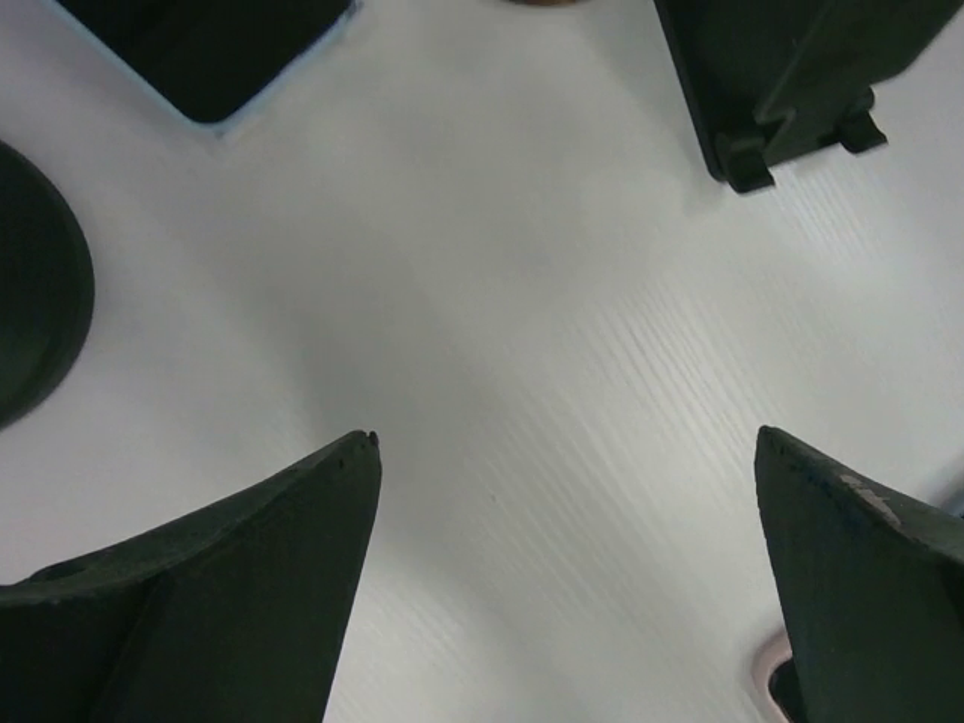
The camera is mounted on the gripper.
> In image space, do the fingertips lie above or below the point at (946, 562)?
The fingertips appear above the point at (946, 562) in the photo.
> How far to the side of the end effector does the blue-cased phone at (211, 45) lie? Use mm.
Roughly 101 mm left for the blue-cased phone at (211, 45).
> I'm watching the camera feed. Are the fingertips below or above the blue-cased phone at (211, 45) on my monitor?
The fingertips appear below the blue-cased phone at (211, 45) in the frame.
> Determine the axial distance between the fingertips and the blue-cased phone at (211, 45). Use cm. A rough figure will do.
Approximately 11 cm.
